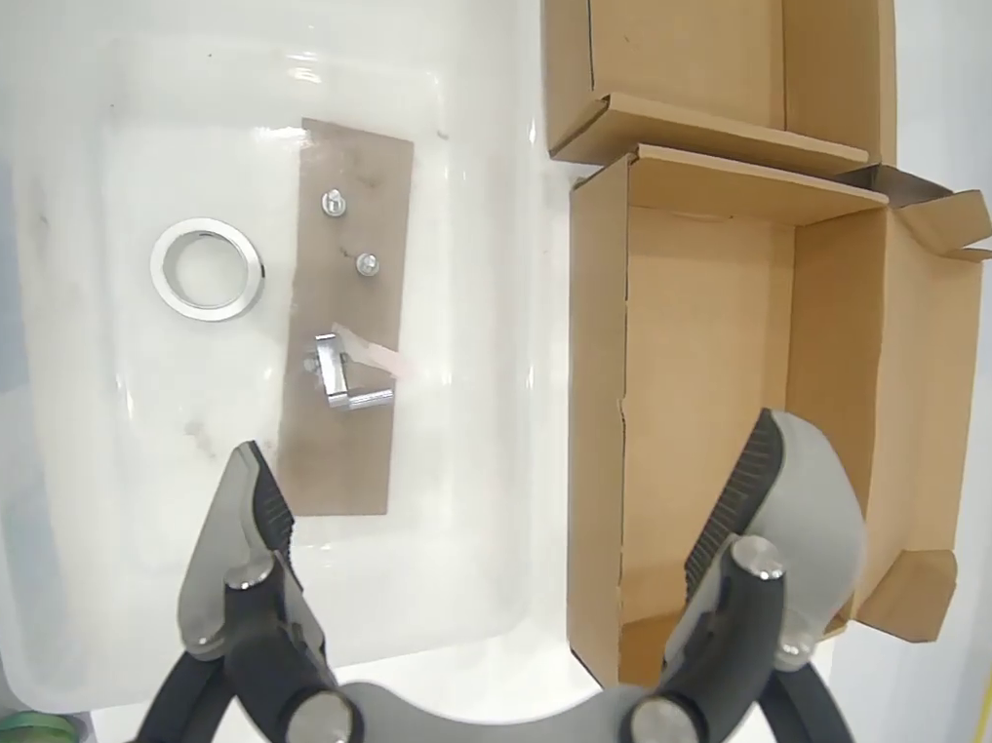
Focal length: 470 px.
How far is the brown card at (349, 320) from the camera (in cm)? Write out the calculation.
Actual span ≈ 6.0 cm
Edges: (291, 316), (399, 324)
Span in pixels = √((399 - 291)² + (324 - 316)²) = 108 px
Depth = focal length · actual span / span in pixels = 470 · 6.0 / 108 = 26.1 cm
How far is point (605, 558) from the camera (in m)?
0.28
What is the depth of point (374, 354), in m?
0.27
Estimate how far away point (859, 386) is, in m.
0.34
